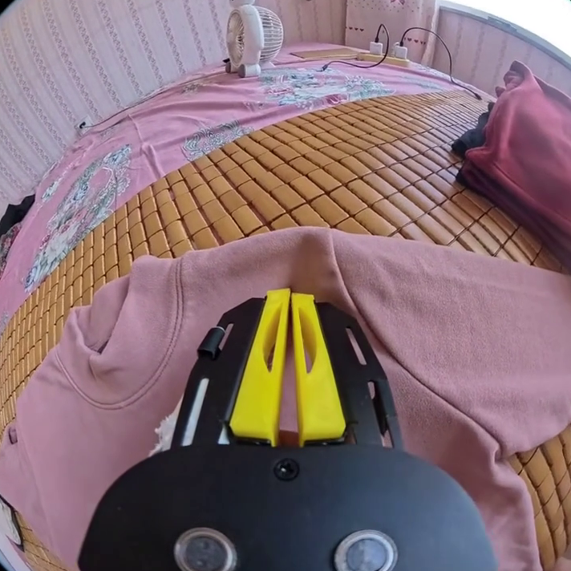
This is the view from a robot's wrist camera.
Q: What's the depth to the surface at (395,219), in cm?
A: 22.8 cm.
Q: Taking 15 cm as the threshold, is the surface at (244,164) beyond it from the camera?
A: Yep.
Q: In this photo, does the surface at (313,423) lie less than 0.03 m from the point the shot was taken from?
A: Nope.
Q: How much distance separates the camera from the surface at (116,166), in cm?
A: 41.8 cm.
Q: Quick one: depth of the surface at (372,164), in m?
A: 0.274 m.
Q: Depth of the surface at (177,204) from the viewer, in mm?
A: 290 mm.
